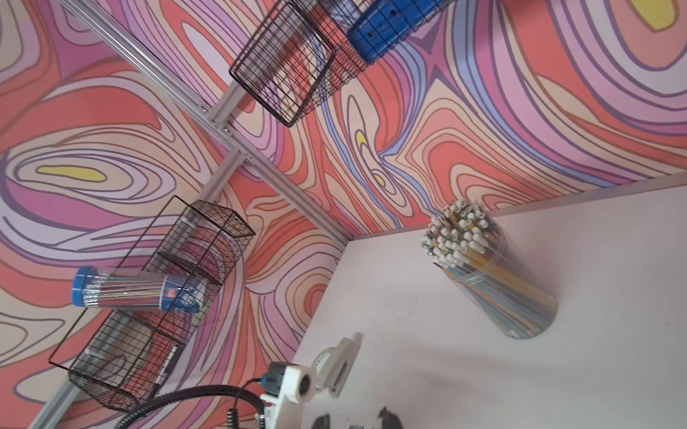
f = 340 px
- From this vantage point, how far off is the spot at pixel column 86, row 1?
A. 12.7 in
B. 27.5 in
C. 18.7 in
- B. 27.5 in
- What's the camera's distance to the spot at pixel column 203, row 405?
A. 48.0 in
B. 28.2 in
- B. 28.2 in
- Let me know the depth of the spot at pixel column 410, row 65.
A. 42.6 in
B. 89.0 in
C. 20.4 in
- C. 20.4 in
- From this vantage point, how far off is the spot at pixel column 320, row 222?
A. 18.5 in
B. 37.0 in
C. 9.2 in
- B. 37.0 in
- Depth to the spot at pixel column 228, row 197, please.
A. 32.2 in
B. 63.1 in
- A. 32.2 in
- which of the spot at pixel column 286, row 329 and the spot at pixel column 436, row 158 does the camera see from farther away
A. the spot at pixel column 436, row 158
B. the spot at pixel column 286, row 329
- B. the spot at pixel column 286, row 329
